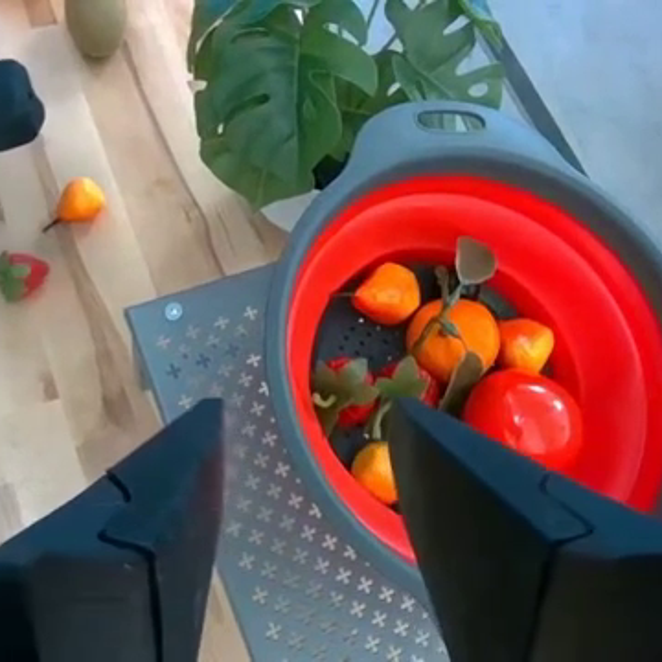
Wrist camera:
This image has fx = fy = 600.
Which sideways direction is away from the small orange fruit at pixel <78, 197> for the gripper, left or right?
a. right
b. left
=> a
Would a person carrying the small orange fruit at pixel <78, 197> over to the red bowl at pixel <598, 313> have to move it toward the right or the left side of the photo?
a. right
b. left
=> a
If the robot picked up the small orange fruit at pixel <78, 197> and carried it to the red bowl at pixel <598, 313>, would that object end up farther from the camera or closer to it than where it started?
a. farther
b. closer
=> b
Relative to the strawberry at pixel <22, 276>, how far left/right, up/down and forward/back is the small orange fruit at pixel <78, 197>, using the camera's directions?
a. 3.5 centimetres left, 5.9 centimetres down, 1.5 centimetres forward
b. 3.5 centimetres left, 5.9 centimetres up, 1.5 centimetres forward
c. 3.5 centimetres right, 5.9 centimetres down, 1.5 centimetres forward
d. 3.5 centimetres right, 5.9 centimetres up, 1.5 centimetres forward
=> d
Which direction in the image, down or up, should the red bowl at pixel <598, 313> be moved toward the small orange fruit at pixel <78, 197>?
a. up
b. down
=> a
